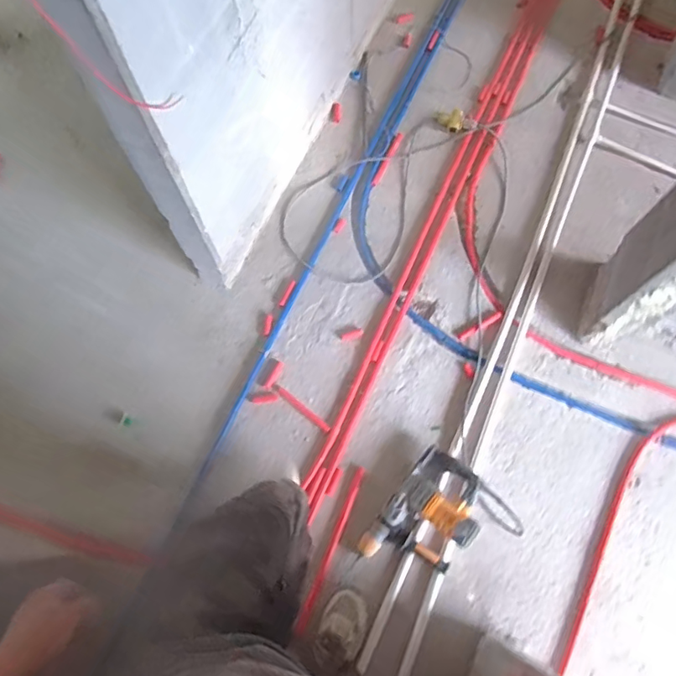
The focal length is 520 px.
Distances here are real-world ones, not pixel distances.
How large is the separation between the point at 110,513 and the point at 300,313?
2.750ft

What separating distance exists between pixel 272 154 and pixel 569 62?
1.29 m

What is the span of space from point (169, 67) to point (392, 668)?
1.47 meters

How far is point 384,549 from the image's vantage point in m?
1.40

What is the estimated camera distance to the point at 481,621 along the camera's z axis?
1.38 meters

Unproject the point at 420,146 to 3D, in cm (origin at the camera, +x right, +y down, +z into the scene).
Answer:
(29.3, -67.9, 182.9)

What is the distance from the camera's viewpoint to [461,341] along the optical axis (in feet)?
5.35

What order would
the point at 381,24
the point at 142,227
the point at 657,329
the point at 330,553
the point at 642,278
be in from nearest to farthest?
the point at 642,278 < the point at 330,553 < the point at 657,329 < the point at 142,227 < the point at 381,24

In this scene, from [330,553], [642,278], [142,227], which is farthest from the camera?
[142,227]

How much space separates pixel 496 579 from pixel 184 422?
997mm

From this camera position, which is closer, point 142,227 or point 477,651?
point 477,651

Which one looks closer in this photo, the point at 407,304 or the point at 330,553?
the point at 330,553

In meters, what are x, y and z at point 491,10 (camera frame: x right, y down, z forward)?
(0.622, -1.330, 2.095)

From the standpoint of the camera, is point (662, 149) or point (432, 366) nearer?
point (432, 366)

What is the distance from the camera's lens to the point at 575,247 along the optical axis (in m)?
1.70

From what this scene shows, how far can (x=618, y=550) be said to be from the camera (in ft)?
4.61

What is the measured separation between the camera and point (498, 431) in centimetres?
153.5

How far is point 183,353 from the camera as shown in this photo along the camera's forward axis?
5.437ft

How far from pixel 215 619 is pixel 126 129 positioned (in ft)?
3.06

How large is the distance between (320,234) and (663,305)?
1.03 m

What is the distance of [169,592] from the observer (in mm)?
616

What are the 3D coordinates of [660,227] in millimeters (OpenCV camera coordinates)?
(829, -283, 1325)

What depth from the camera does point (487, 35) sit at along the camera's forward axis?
206.0cm
